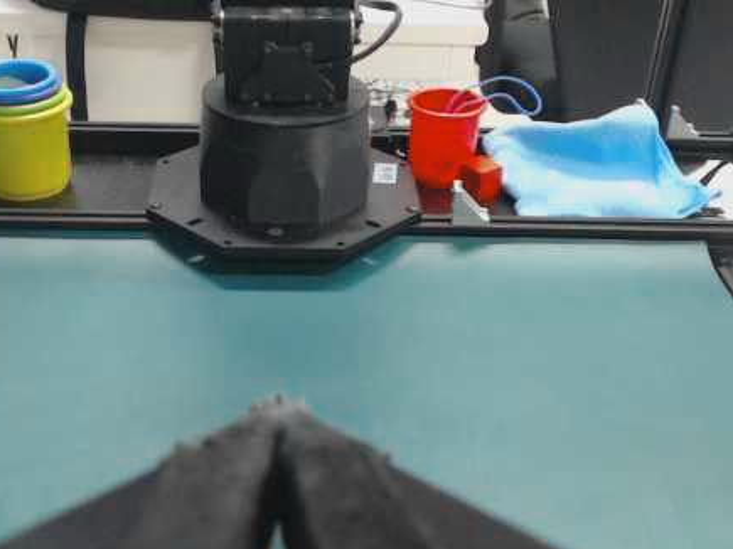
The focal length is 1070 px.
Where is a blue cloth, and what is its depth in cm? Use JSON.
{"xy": [590, 164], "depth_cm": 98.3}
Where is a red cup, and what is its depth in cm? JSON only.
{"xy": [447, 135], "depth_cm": 91.8}
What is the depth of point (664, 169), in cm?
96.0
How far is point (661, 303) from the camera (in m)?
0.781
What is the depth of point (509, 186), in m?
0.943
